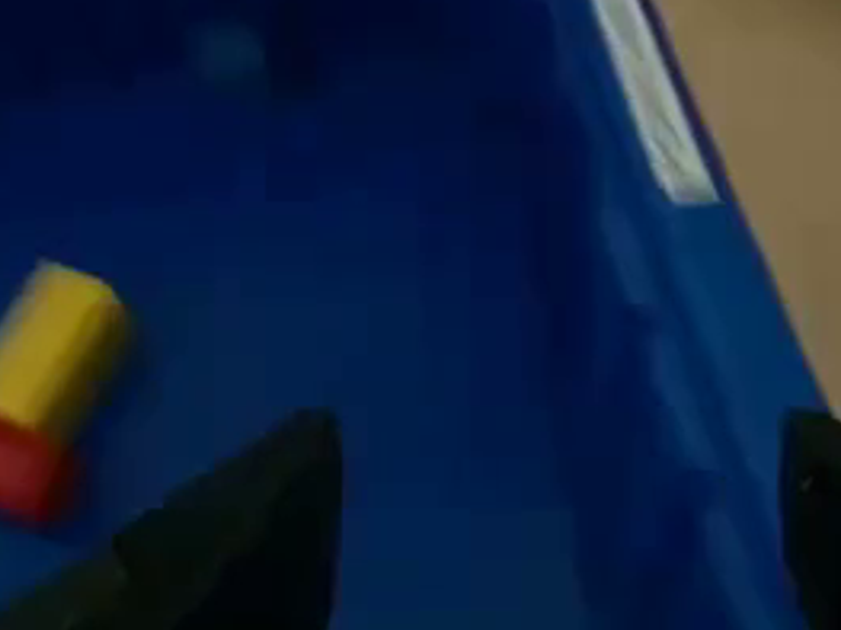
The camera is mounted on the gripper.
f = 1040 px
Would moving the yellow brick at (39,366) left or right bring it to the horizontal centre of the image? -> right
Assess: is the yellow brick at (39,366) narrow enough for a finger spread of 2.1 cm? Yes or no? -> no
